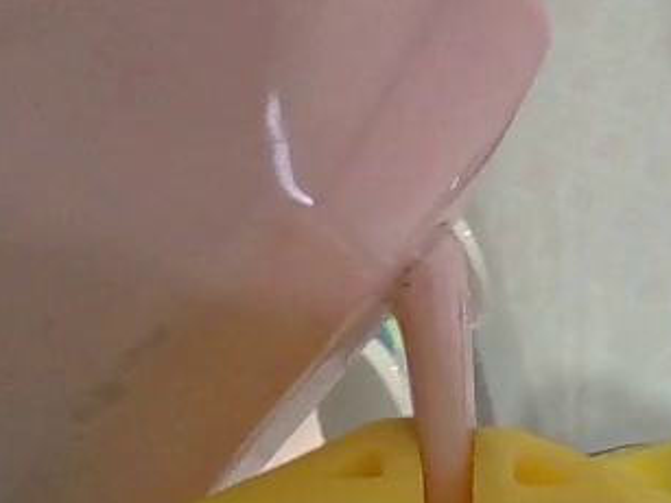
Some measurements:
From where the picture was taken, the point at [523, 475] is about 0.079 m away.
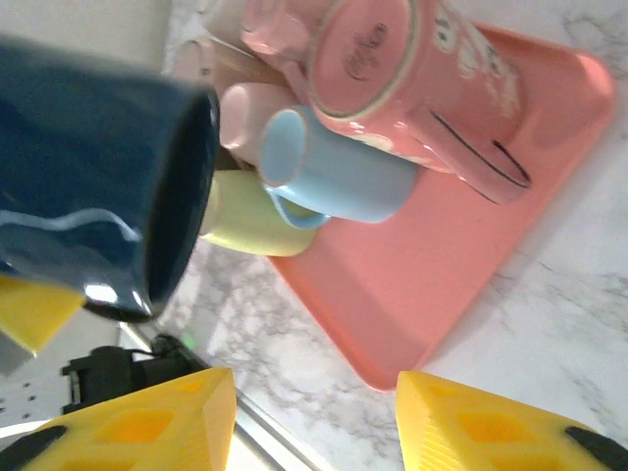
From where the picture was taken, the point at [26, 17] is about 0.629 m away.
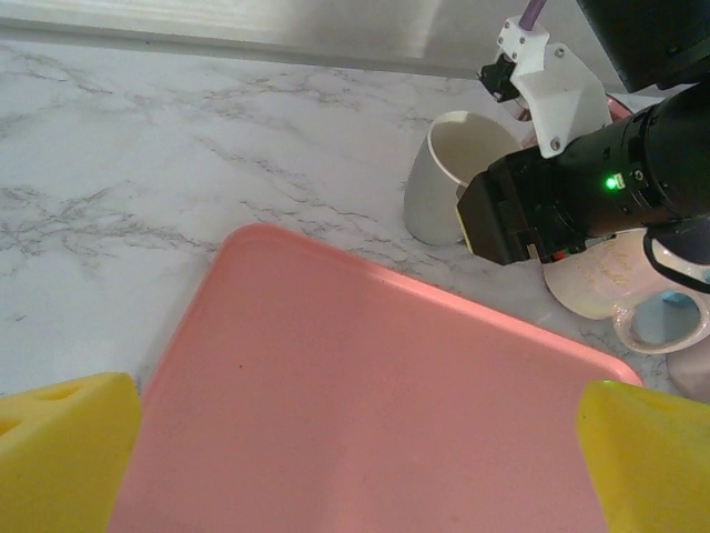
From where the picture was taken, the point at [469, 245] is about 0.298 m away.
